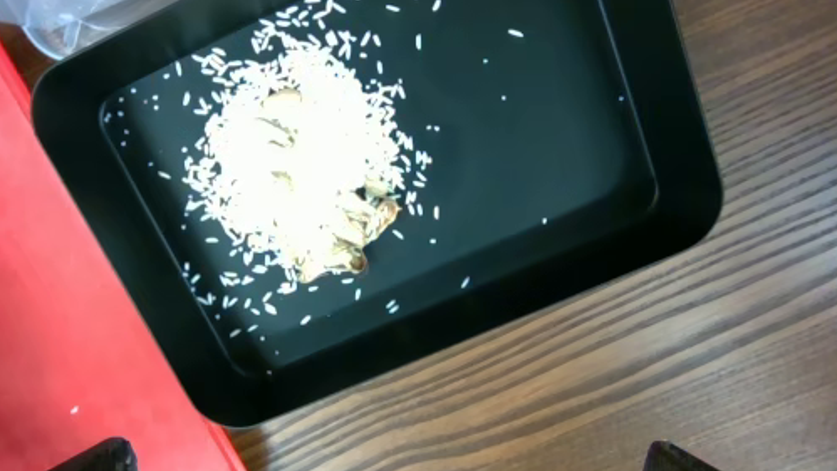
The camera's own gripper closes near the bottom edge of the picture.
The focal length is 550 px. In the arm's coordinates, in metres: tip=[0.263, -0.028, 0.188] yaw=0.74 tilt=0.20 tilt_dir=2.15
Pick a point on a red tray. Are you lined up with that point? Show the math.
Red tray: pixel (14, 371)
Spot straight below the gripper: (377, 247)
Offset right in the picture ~ -0.203 m
Offset up in the picture ~ -0.073 m
Picture right, in the arm's axes = (cos(yaw), sin(yaw)) = (cos(0.74), sin(0.74)) = (0.738, 0.674)
Picture up, in the arm's axes = (-sin(yaw), cos(yaw)) = (-0.674, 0.738)
Move = offset right * picture right + offset up * picture up = -0.203 * (0.738, 0.674) + (-0.073) * (-0.674, 0.738) = (-0.101, -0.191) m
New position = tip + move = (0.263, -0.028) + (-0.101, -0.191) = (0.162, -0.219) m
Length of the move = sqrt((-0.101)**2 + (-0.191)**2) = 0.216 m
Lined up (within 0.02 m)? 0.216 >= 0.02, so no
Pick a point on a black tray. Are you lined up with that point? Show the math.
Black tray: pixel (572, 183)
Spot straight below the gripper: (377, 247)
Offset right in the picture ~ 0.100 m
Offset up in the picture ~ 0.034 m
Picture right, in the arm's axes = (cos(yaw), sin(yaw)) = (cos(0.74), sin(0.74)) = (0.738, 0.674)
Picture up, in the arm's axes = (-sin(yaw), cos(yaw)) = (-0.674, 0.738)
Move = offset right * picture right + offset up * picture up = 0.100 * (0.738, 0.674) + 0.034 * (-0.674, 0.738) = (0.051, 0.092) m
New position = tip + move = (0.263, -0.028) + (0.051, 0.092) = (0.314, 0.064) m
Length of the move = sqrt(0.051**2 + 0.092**2) = 0.105 m
Lined up (within 0.02 m)? 0.105 >= 0.02, so no
